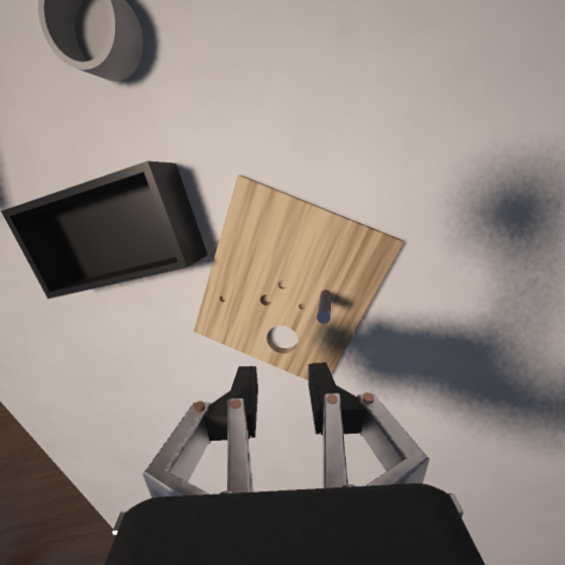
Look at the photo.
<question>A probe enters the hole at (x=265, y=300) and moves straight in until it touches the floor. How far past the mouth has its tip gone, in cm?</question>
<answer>0.7 cm.</answer>
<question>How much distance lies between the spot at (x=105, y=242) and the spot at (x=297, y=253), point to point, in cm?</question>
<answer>15.5 cm.</answer>
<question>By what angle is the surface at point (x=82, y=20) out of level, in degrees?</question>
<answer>0 deg.</answer>
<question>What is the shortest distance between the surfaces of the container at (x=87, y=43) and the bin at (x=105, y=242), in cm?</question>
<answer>5.7 cm.</answer>
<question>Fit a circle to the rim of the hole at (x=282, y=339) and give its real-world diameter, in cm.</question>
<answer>2.5 cm.</answer>
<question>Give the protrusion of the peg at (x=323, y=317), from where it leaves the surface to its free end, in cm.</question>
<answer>3.7 cm.</answer>
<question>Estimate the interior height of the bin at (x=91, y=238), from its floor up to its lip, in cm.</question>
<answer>2.9 cm.</answer>
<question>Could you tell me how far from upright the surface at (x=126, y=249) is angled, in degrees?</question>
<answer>90 deg.</answer>
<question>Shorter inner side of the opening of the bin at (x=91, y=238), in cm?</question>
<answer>5.9 cm.</answer>
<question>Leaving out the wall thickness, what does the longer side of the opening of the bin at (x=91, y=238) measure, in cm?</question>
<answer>11.4 cm.</answer>
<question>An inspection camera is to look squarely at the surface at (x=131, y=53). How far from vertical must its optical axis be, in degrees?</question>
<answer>88 deg.</answer>
